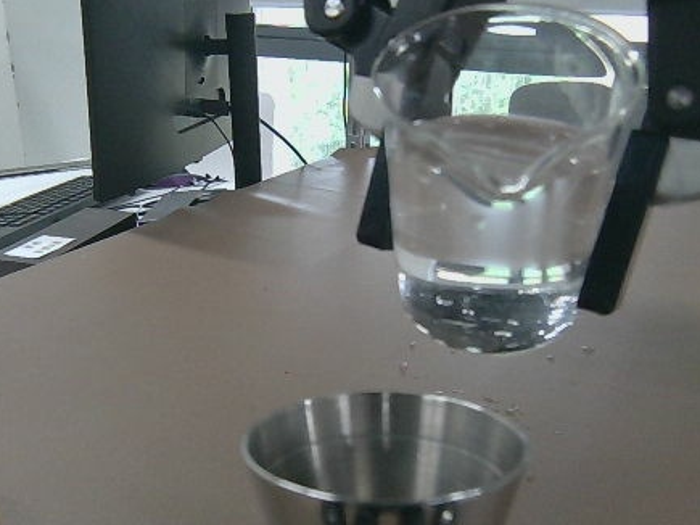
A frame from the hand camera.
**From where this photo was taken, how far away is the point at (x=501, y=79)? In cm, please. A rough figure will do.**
About 15 cm.

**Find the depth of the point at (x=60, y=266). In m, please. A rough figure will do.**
The camera is 0.76 m from the point at (x=60, y=266).

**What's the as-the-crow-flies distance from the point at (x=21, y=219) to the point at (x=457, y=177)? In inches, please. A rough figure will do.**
About 45 in apart.

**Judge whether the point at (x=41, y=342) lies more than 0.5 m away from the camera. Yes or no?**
yes

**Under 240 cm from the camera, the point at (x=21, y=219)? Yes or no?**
yes

